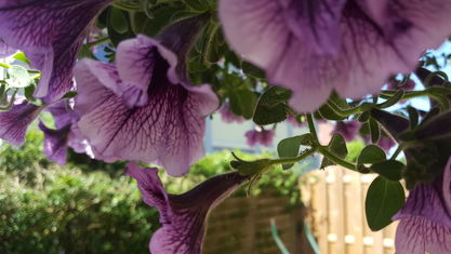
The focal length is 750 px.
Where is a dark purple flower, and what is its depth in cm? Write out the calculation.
Location: (143, 107)
Opposite edges: (77, 66), (202, 147)
Size in pixels = √((202 - 77)² + (147 - 66)²) = 149 px
Actual size ≈ 6.5 cm
Depth = focal length × actual size / size in pixels = 750 × 6.5 / 149 = 32.7 cm
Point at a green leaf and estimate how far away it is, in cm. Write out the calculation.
Location: (383, 202)
Opposite edges: (373, 230), (390, 181)
Size in pixels = √((390 - 373)² + (230 - 181)²) = 52 px
Actual size ≈ 2.5 cm
Depth = focal length × actual size / size in pixels = 750 × 2.5 / 52 = 36.1 cm
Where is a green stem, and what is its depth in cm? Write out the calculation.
Location: (293, 158)
Opposite edges: (270, 163), (315, 151)
Size in pixels = √((315 - 270)² + (163 - 151)²) = 47 px
Actual size ≈ 2.5 cm
Depth = focal length × actual size / size in pixels = 750 × 2.5 / 47 = 39.9 cm
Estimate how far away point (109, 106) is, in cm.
32.5
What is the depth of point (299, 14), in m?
0.256
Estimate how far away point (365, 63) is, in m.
0.262
